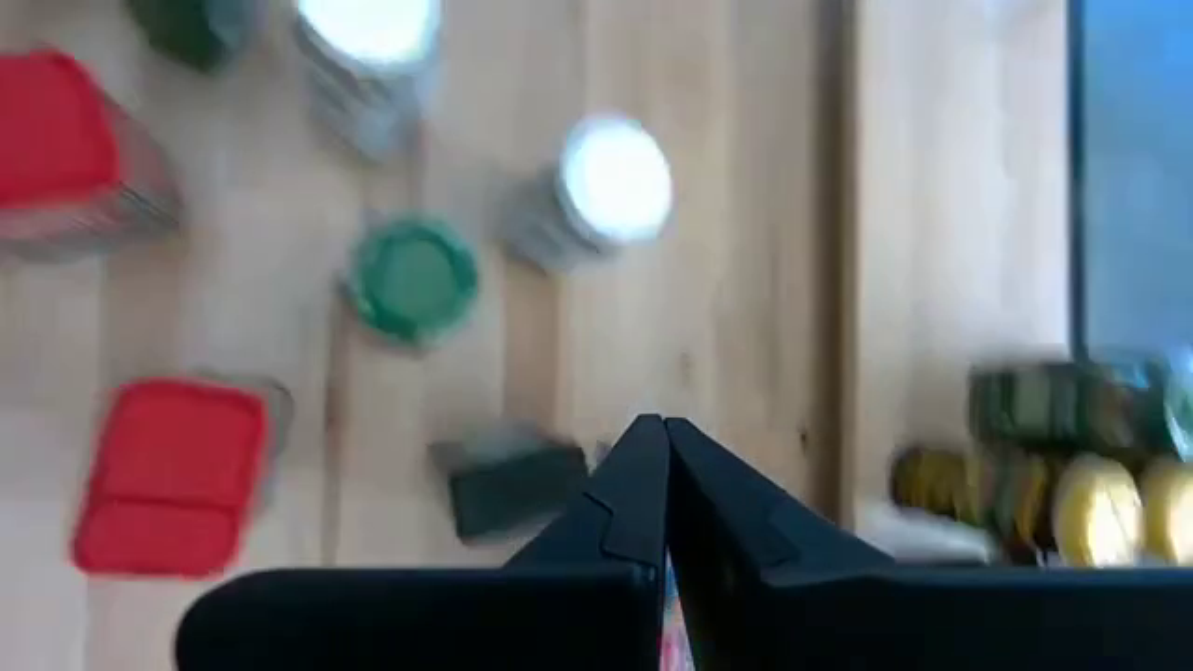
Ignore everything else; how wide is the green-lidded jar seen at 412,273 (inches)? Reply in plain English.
The green-lidded jar seen at 412,273 has a width of 1.7in.
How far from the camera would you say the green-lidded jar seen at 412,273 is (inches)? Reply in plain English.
Seen from the camera, the green-lidded jar seen at 412,273 lies at a depth of 8.1in.
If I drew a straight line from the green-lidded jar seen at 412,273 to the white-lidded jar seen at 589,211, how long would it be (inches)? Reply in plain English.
The actual distance between the green-lidded jar seen at 412,273 and the white-lidded jar seen at 589,211 is close to 2.8in.
